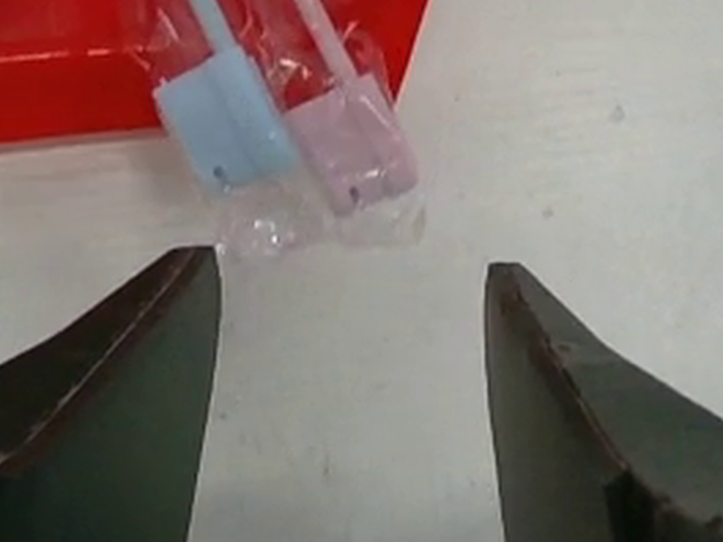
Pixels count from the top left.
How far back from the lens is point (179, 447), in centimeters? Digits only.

12.8

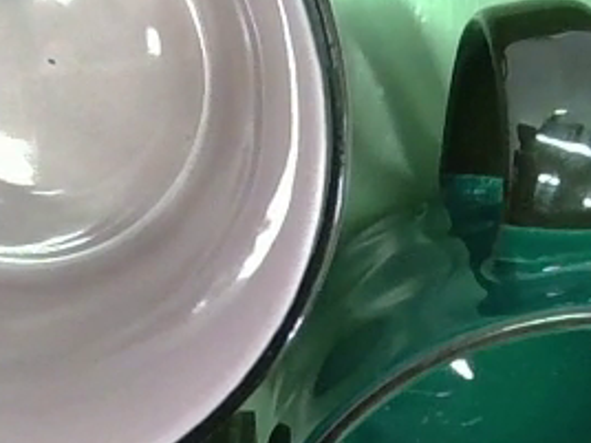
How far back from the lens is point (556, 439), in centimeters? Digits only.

17.2

